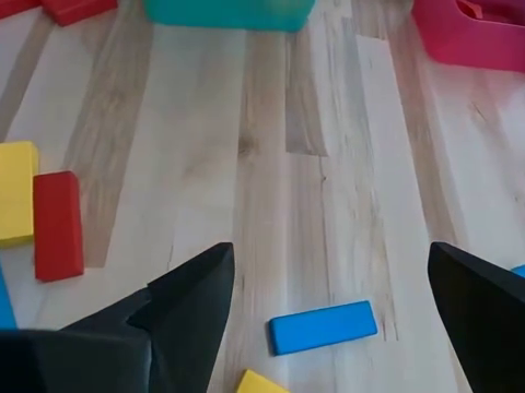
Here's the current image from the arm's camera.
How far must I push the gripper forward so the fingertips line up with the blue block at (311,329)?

103 millimeters

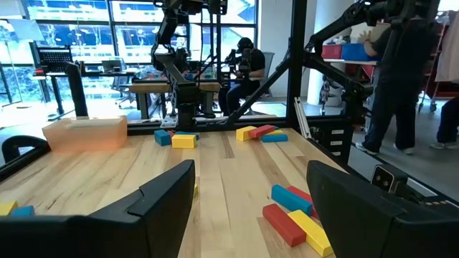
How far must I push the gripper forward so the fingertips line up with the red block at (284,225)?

164 millimeters

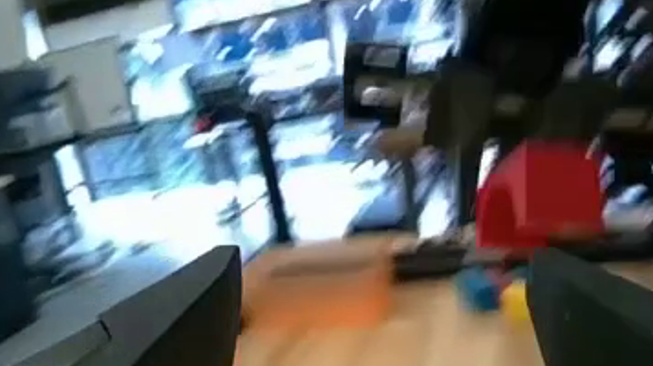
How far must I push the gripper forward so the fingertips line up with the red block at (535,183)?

157 millimeters

